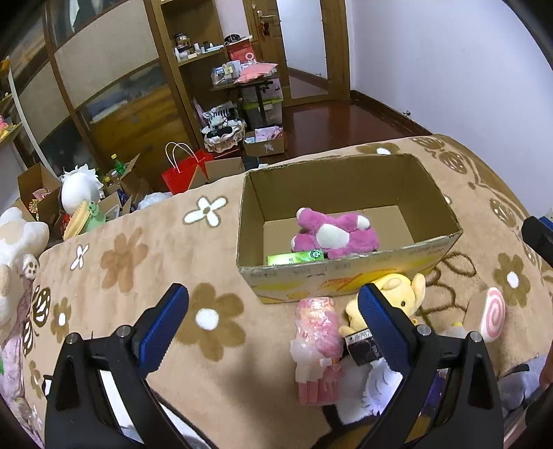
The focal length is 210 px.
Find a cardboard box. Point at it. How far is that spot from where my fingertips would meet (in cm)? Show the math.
Where the fingertips would meet: pixel (273, 281), depth ~ 13.1 cm
Cardboard box: pixel (269, 147), depth ~ 120.0 cm
Ahead = object depth - fingertip depth = 120.0 - 13.1 = 106.9 cm
Right of the fingertips ~ -2.5 cm
Down from the fingertips ~ -49.7 cm
Distance = sqrt(ahead**2 + right**2 + down**2) = sqrt(106.9**2 + (-2.5)**2 + (-49.7)**2) = 117.9 cm
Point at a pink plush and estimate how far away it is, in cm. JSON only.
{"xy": [346, 234], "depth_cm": 26.3}
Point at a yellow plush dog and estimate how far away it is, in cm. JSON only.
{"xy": [406, 295], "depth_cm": 19.2}
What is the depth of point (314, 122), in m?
1.581
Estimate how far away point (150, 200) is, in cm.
85.1
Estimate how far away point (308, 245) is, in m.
0.282
